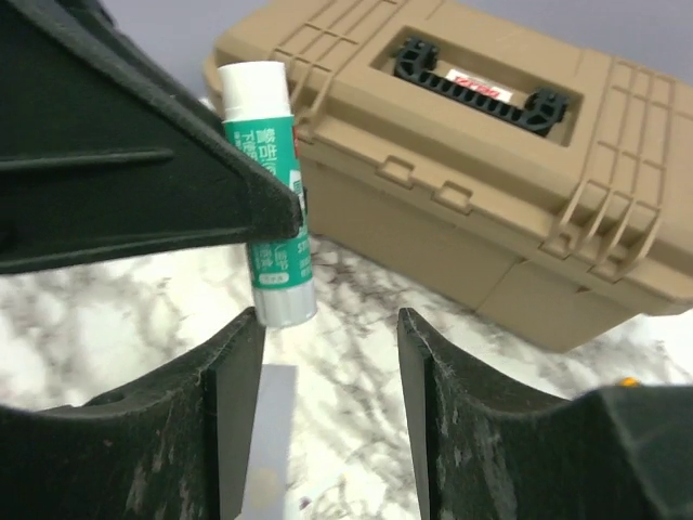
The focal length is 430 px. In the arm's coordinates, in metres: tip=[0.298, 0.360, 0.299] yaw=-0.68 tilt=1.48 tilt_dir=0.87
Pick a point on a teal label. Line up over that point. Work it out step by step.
Teal label: at (279, 264)
Spot straight below the gripper: (302, 463)
Error right in the picture: about -0.019 m
Error up in the picture: about -0.001 m
Picture right, in the arm's axes = (cos(yaw), sin(yaw)) = (cos(-0.68), sin(-0.68)) = (0.778, -0.629)
Picture up, in the arm's axes = (-sin(yaw), cos(yaw)) = (0.629, 0.778)
Move = error right * picture right + error up * picture up = -0.019 * (0.778, -0.629) + (-0.001) * (0.629, 0.778) = (-0.015, 0.011) m
Goal = tip + move = (0.298, 0.360) + (-0.015, 0.011) = (0.283, 0.371) m
Length of the move = sqrt((-0.015)^2 + 0.011^2) = 0.019 m
Lined up before moving (within 0.02 m)? 0.019 < 0.02, so yes
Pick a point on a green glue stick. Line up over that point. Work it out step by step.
Green glue stick: at (258, 118)
Spot straight below the gripper: (302, 463)
Error right in the picture: about -0.026 m
Error up in the picture: about 0.024 m
Picture right, in the arm's axes = (cos(yaw), sin(yaw)) = (cos(-0.68), sin(-0.68)) = (0.778, -0.629)
Picture up, in the arm's axes = (-sin(yaw), cos(yaw)) = (0.629, 0.778)
Move = error right * picture right + error up * picture up = -0.026 * (0.778, -0.629) + 0.024 * (0.629, 0.778) = (-0.005, 0.035) m
Goal = tip + move = (0.298, 0.360) + (-0.005, 0.035) = (0.293, 0.395) m
Length of the move = sqrt((-0.005)^2 + 0.035^2) = 0.035 m
Lined up before moving (within 0.02 m)? 0.035 >= 0.02, so no
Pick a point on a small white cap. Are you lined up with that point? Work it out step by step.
Small white cap: at (253, 86)
Spot straight below the gripper: (302, 463)
Error right in the picture: about -0.027 m
Error up in the picture: about 0.031 m
Picture right, in the arm's axes = (cos(yaw), sin(yaw)) = (cos(-0.68), sin(-0.68)) = (0.778, -0.629)
Picture up, in the arm's axes = (-sin(yaw), cos(yaw)) = (0.629, 0.778)
Move = error right * picture right + error up * picture up = -0.027 * (0.778, -0.629) + 0.031 * (0.629, 0.778) = (-0.002, 0.041) m
Goal = tip + move = (0.298, 0.360) + (-0.002, 0.041) = (0.296, 0.401) m
Length of the move = sqrt((-0.002)^2 + 0.041^2) = 0.041 m
Lined up (within 0.02 m)? 0.041 >= 0.02, so no
